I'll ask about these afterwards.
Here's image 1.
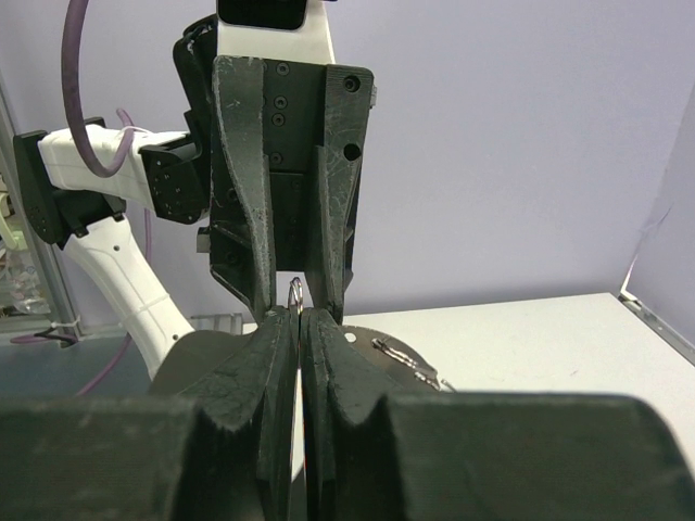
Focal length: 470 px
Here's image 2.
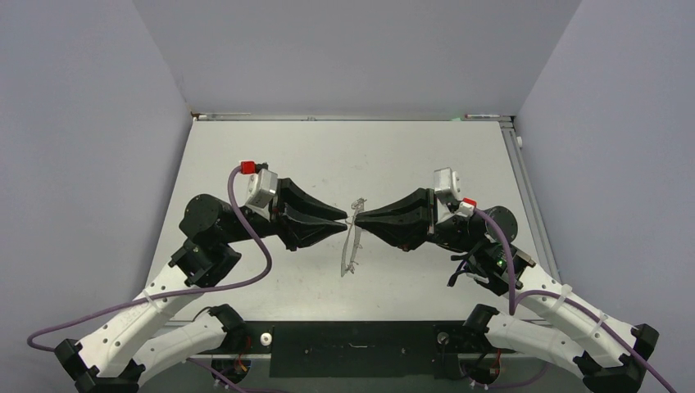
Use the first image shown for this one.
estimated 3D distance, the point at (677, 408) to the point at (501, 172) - 424mm
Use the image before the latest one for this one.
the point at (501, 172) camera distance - 793mm
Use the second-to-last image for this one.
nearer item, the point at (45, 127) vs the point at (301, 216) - the point at (301, 216)
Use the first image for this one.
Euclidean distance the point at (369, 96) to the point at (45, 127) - 616mm
